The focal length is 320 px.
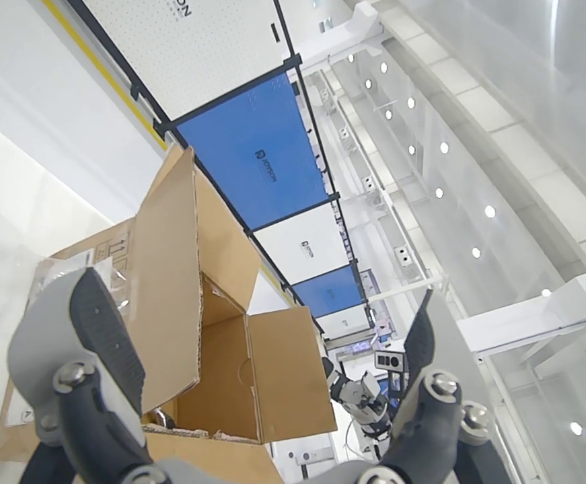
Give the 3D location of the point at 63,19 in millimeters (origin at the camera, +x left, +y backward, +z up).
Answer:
(1264, -1717, 1236)

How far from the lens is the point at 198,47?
2077mm

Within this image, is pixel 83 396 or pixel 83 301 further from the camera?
pixel 83 301

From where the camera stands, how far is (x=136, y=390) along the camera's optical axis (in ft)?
0.30

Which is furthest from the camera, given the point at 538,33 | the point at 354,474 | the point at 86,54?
the point at 538,33

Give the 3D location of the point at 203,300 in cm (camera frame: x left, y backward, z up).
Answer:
(15.4, -54.4, -10.1)

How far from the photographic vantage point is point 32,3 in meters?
1.51

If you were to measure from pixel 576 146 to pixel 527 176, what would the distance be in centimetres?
68.2

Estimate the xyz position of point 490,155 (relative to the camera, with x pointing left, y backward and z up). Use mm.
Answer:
(-3278, -5712, 1429)

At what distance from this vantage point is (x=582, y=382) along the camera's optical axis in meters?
4.82

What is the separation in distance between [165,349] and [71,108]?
6.099 feet

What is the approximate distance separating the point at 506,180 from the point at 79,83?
597.0cm

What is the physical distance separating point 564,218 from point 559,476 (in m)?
4.21

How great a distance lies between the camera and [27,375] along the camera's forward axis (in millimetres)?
69

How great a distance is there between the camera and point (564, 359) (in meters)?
5.20

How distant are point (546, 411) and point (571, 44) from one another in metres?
5.65

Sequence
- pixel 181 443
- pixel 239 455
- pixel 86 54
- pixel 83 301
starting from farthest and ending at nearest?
pixel 86 54
pixel 239 455
pixel 181 443
pixel 83 301

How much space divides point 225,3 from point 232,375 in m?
2.17

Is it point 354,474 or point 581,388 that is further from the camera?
point 581,388

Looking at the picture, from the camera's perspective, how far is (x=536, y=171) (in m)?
4.99

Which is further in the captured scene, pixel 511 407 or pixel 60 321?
pixel 511 407

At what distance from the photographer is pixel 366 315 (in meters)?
5.24

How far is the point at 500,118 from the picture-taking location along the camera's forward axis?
5.50 m
